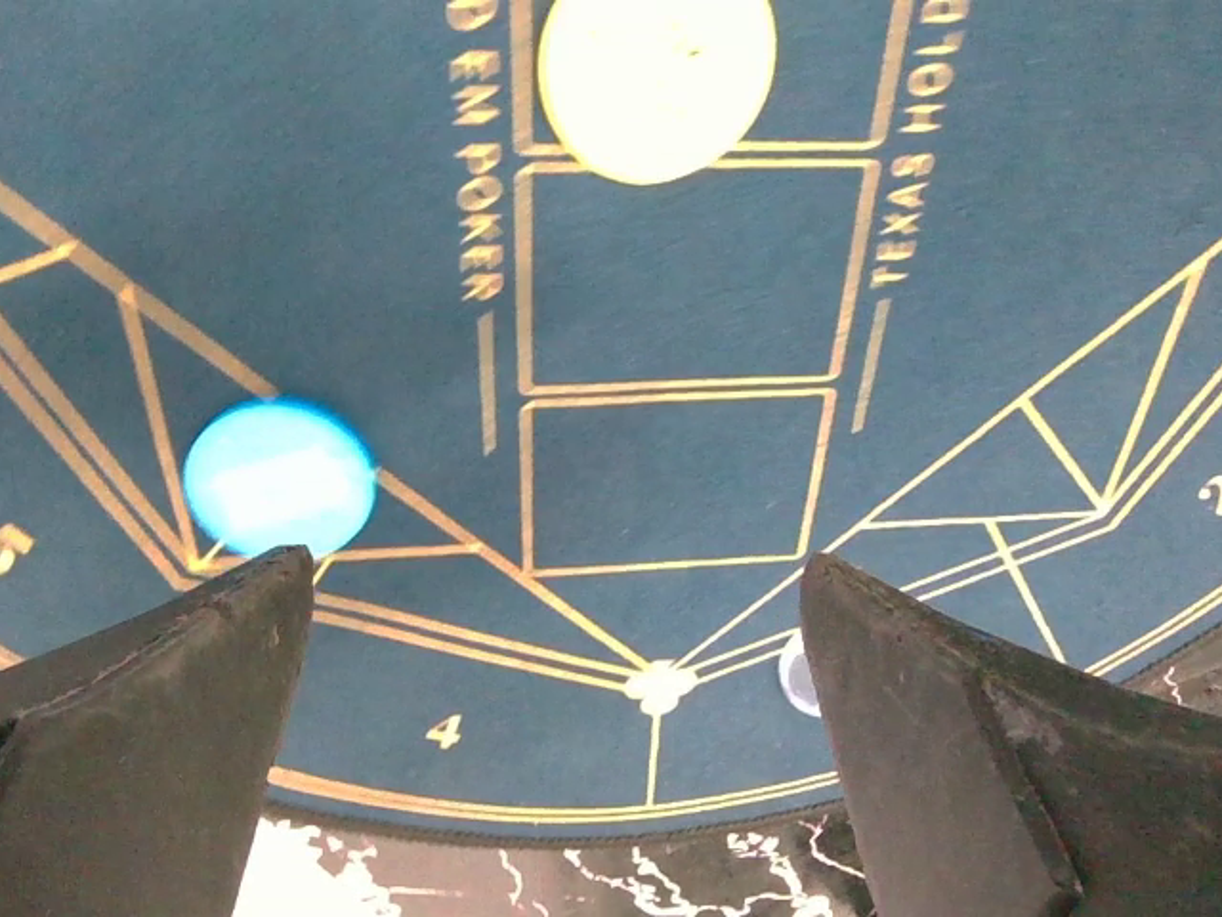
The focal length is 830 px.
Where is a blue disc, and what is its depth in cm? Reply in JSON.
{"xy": [279, 476], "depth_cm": 22.2}
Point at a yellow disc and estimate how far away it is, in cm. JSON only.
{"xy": [655, 67], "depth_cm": 18.3}
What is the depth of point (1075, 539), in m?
0.276
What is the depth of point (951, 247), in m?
0.219
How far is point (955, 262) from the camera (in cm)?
22.1
